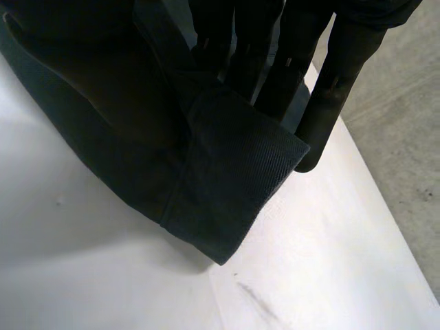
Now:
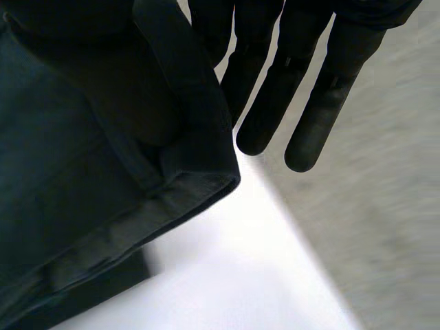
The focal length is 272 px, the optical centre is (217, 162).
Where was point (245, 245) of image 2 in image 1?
[376, 242]
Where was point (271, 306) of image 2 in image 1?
[407, 318]
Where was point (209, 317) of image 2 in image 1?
[361, 308]
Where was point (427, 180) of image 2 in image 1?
out of view
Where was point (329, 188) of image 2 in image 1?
out of view
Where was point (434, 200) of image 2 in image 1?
out of view
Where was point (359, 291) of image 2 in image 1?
out of view
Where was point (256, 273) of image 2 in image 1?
[389, 275]
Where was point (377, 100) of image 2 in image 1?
out of view
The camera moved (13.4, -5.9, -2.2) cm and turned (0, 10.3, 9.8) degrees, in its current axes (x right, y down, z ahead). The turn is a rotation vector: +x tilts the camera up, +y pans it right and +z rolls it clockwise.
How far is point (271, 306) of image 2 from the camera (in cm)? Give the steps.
Same point in image 1: (407, 318)
Lens distortion: small
Without the rotation = (407, 318) rotated by (0, -10.3, -9.8) degrees = (362, 275)
Shift in x = 362 − 271 = 91 px
Pixels from centre = 362 − 217 = 145 px
Depth = (focal length × move right − pixels from centre × move ahead) ÷ shift = (272 × 13.4 − 145 × (-2.2)) ÷ 91 = (3644.8 − (-319)) ÷ 91 = 3963.8 ÷ 91 = 43.6 cm
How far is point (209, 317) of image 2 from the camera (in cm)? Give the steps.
Same point in image 1: (361, 308)
Lens distortion: small
Without the rotation = (361, 308) rotated by (0, -10.3, -9.8) degrees = (324, 276)
Shift in x = 324 − 209 = 115 px
Pixels from centre = 324 − 217 = 107 px
Depth = (focal length × move right − pixels from centre × move ahead) ÷ shift = (272 × 13.4 − 107 × (-2.2)) ÷ 115 = (3644.8 − (-235.4)) ÷ 115 = 3880.2 ÷ 115 = 33.7 cm
